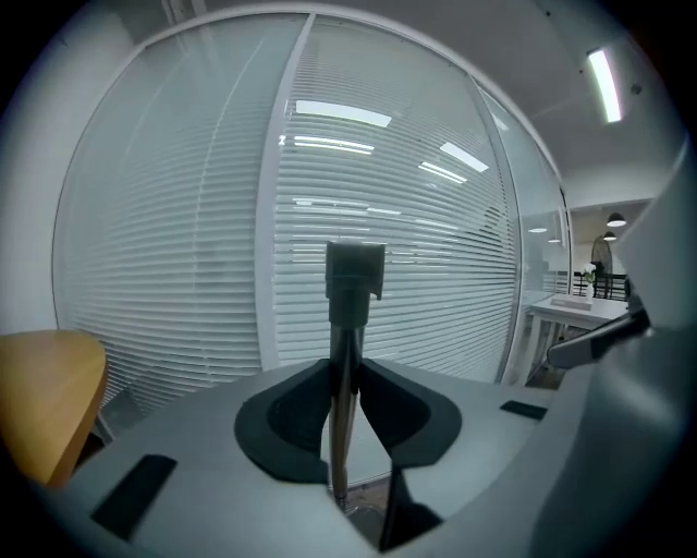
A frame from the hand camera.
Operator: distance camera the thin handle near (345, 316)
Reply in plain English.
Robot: Close to 0.087 metres.
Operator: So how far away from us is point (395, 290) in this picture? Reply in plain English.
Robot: Close to 0.394 metres.
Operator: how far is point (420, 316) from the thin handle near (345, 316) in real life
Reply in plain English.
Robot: I'd say 0.398 metres.
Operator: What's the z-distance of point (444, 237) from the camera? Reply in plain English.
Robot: Somewhere near 0.428 metres.
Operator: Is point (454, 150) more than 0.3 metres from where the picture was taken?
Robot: yes
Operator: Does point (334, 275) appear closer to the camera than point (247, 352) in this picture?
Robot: yes
